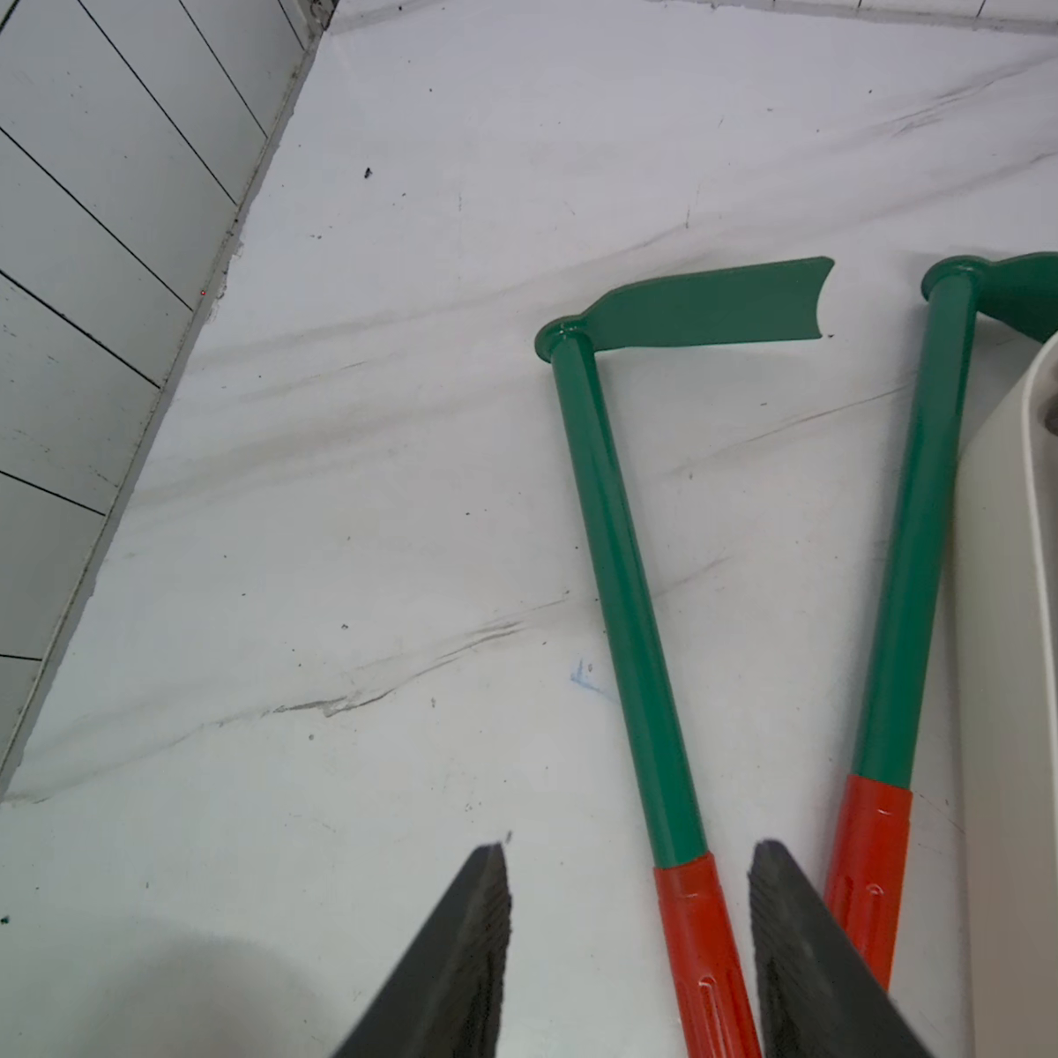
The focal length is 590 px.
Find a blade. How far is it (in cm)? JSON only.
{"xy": [756, 302], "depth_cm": 27.0}
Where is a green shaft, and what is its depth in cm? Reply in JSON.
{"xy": [620, 578], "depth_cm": 25.2}
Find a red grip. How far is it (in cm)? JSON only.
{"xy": [709, 979], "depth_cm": 21.0}
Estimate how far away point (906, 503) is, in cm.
26.0
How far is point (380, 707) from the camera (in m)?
0.260
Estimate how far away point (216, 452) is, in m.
0.301
